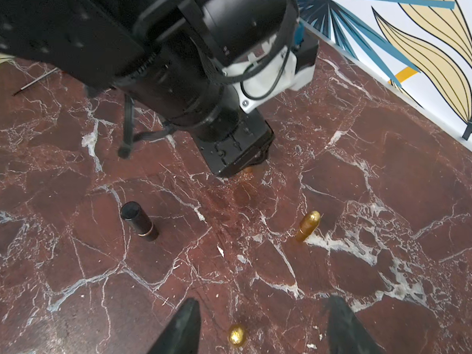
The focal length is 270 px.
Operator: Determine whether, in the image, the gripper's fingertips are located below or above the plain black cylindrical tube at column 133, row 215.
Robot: below
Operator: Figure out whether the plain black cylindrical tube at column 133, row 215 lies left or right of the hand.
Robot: left
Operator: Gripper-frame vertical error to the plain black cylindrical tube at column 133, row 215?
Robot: down 0.079 m
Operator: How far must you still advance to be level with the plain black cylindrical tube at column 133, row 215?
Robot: 0.152 m
